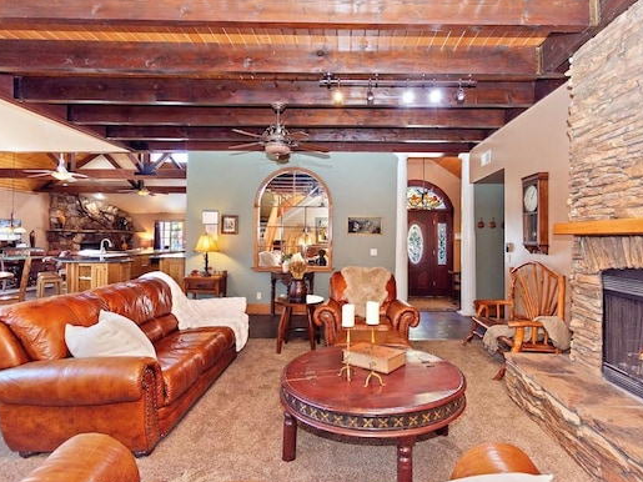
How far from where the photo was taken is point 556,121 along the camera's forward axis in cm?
345

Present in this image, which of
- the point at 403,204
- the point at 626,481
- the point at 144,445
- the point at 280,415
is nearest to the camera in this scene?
the point at 626,481

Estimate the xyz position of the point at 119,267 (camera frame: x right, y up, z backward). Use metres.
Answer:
(-3.64, -0.48, -7.00)

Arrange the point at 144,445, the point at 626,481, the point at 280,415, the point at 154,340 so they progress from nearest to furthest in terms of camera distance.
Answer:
the point at 626,481 → the point at 144,445 → the point at 280,415 → the point at 154,340

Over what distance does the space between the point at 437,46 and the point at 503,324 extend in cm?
275

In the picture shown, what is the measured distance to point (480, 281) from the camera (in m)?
6.61

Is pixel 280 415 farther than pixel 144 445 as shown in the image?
Yes

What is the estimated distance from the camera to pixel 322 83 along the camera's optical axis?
342 centimetres

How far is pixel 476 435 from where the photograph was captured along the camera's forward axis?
2.40 m

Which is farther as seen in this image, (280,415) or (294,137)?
(294,137)

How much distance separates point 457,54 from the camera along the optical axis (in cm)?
317

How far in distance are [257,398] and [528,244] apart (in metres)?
3.17

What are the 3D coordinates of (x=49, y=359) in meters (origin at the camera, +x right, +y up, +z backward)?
(-1.64, -0.71, -2.38)

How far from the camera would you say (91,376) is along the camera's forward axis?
2174 millimetres

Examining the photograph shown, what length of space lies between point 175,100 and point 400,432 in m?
3.91

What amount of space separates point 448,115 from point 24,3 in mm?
4154

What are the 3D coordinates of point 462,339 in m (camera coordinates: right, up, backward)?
(1.83, -1.26, -4.65)

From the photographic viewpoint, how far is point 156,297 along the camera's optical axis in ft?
12.0

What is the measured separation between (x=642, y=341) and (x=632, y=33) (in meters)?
1.91

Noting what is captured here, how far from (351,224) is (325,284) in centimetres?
112

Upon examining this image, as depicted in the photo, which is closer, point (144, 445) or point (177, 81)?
point (144, 445)

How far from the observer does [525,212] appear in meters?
4.02

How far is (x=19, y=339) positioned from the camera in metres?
2.39
